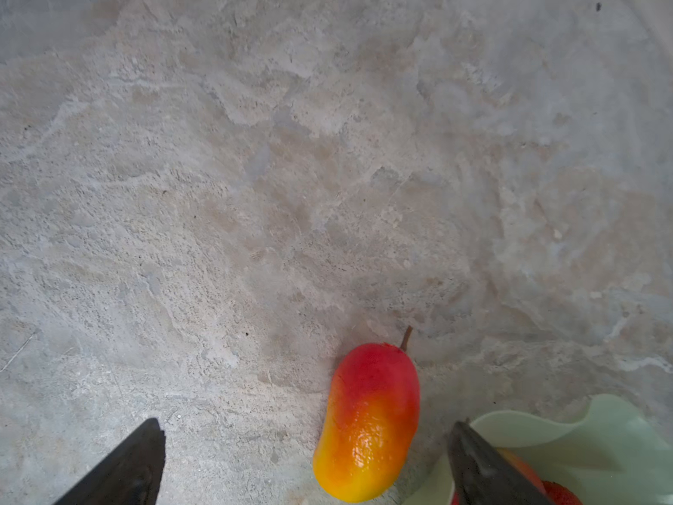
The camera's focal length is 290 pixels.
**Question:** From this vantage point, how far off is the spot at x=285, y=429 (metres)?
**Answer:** 0.172 metres

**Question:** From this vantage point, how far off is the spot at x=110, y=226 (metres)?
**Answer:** 0.156 metres

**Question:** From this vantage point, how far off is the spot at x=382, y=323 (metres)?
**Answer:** 0.192 metres

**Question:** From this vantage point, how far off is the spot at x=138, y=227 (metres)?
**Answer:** 0.159 metres

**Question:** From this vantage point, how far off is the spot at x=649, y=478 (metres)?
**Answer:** 0.173 metres

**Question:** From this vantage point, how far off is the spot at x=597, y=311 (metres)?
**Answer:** 0.234 metres

